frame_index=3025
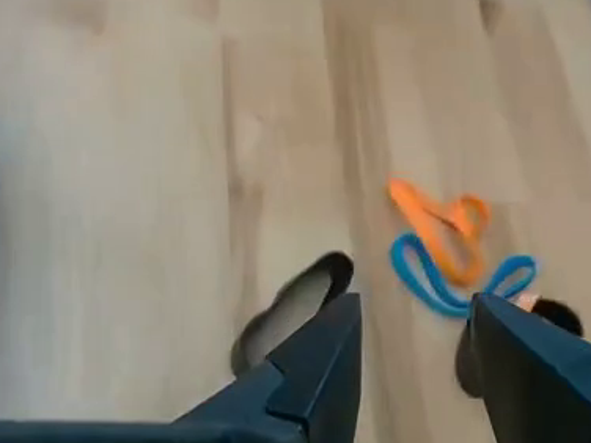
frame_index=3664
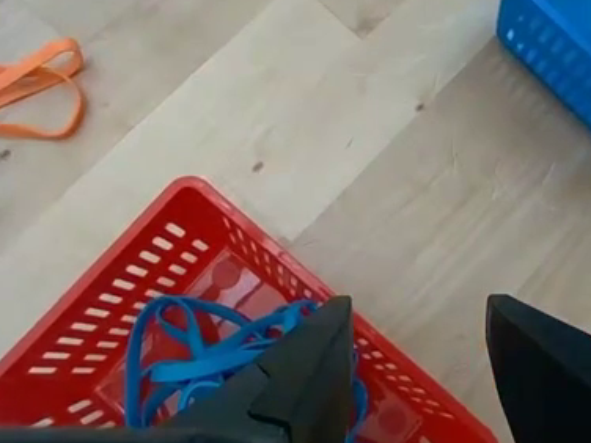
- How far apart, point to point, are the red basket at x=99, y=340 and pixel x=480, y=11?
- 238 millimetres or so.
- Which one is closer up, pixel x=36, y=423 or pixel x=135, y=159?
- I'd say pixel x=36, y=423.
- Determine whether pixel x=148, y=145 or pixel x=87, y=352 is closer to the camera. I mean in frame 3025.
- Pixel x=87, y=352 is nearer.
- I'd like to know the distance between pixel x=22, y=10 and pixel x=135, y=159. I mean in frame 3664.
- Best guess: 95 millimetres.
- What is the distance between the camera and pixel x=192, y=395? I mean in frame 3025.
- Around 175 millimetres.
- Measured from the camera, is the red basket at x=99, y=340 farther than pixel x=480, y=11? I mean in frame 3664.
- no
